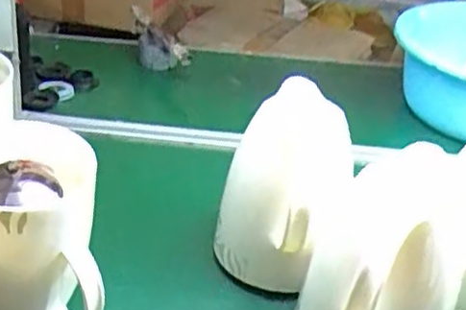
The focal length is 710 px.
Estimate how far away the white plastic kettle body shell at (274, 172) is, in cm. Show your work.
Opposite edges: (318, 86), (232, 276)
Real size ≈ 22.4 cm
Size in the image = √((318 − 232)² + (276 − 86)²) = 209 px
Depth = focal length × real size / size in the image = 710 × 22.4 / 209 = 76.1 cm
